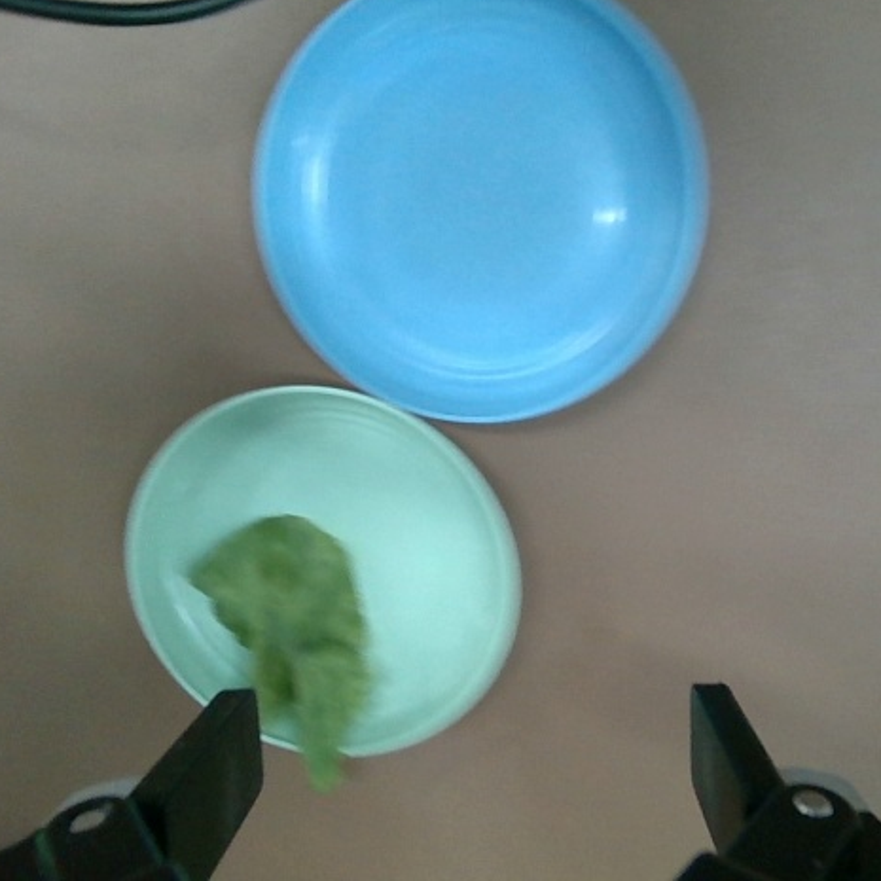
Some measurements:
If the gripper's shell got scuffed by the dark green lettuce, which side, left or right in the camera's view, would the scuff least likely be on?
right
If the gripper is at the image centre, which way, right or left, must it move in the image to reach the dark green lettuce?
left
